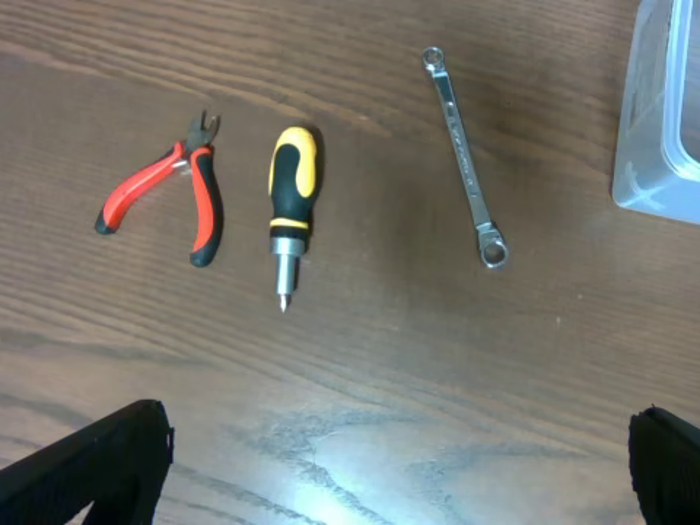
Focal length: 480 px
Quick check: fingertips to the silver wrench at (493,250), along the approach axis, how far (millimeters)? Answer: 220 millimeters
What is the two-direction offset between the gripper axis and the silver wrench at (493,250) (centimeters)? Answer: right: 6.2 centimeters and down: 6.0 centimeters
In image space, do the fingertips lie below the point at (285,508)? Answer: no
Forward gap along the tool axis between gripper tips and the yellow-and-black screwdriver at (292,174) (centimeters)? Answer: 22.6 centimeters
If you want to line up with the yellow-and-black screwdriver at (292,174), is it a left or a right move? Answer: left
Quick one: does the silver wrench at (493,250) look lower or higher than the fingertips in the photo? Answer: higher
